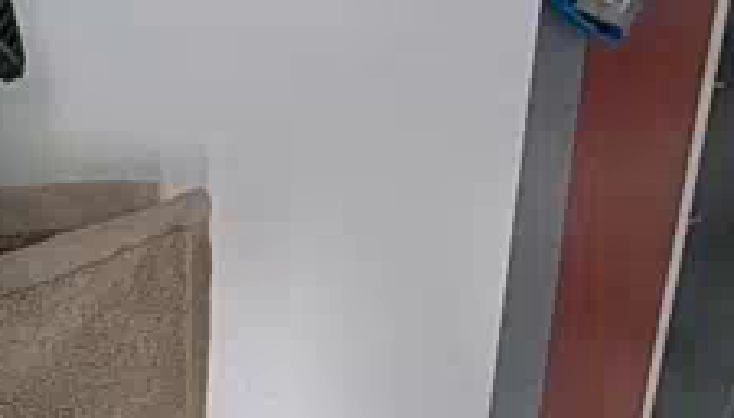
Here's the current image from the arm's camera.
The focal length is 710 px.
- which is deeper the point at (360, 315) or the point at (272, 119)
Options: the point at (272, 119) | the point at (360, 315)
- the point at (360, 315)
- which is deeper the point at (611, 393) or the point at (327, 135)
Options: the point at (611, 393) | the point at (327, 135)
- the point at (611, 393)
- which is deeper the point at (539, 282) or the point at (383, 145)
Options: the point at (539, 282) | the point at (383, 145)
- the point at (539, 282)
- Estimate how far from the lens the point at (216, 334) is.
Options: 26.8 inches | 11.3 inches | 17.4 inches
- 11.3 inches
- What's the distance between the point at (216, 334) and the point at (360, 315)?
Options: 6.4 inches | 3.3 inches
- 3.3 inches
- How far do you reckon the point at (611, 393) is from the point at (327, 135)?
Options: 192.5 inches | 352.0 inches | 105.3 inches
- 105.3 inches
